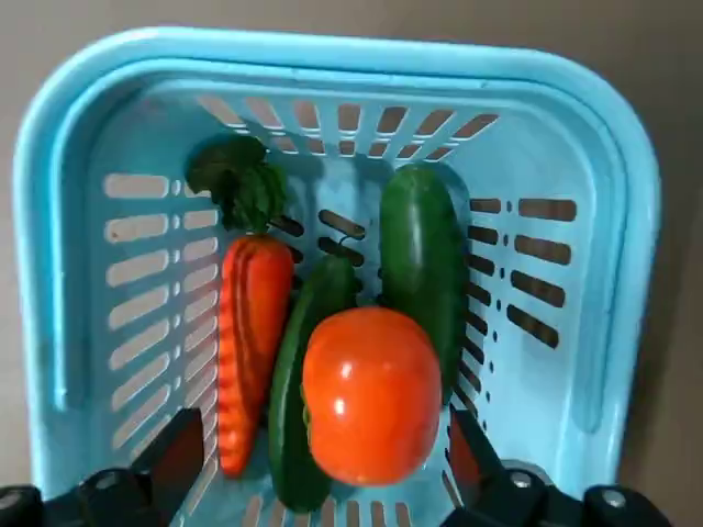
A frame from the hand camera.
* **lens-to-thicker green vegetable @ <420, 247> distance:** 25 cm
* **depth separation the orange-red tomato @ <374, 396> to the spot at <18, 381>:** 11 cm
* **the carrot @ <250, 342> camera depth:** 25 cm
* **the spot at <268, 293> depth:** 24 cm
* **distance between the orange-red tomato @ <374, 396> and the spot at <18, 381>:** 27 cm
* **front-most of the spot at <246, 79>, the spot at <291, 338>:** The spot at <246, 79>
